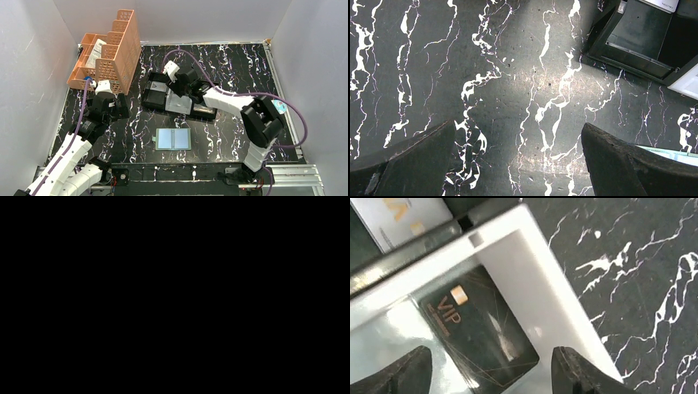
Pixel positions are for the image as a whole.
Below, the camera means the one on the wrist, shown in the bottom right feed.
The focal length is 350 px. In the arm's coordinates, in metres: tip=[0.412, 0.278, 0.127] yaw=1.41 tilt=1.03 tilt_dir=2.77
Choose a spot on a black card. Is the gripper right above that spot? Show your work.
Black card: pixel (478, 331)
Going straight down, the gripper lands at: (445, 352)
Offset right in the image ≈ 0.024 m
Offset up in the image ≈ 0.014 m
Image right, in the arm's axes = (cos(yaw), sin(yaw)) = (cos(1.41), sin(1.41)) = (0.160, 0.987)
Image up, in the arm's axes = (-sin(yaw), cos(yaw)) = (-0.987, 0.160)
Move = offset right × image right + offset up × image up = 0.024 × (0.160, 0.987) + 0.014 × (-0.987, 0.160) = (-0.010, 0.026) m
Goal = tip + move = (0.412, 0.278) + (-0.010, 0.026) = (0.402, 0.304) m
Distance to move = √((-0.010)² + 0.026²) = 0.028 m
Lined up (within 0.02 m)? 0.028 ≥ 0.02, so no
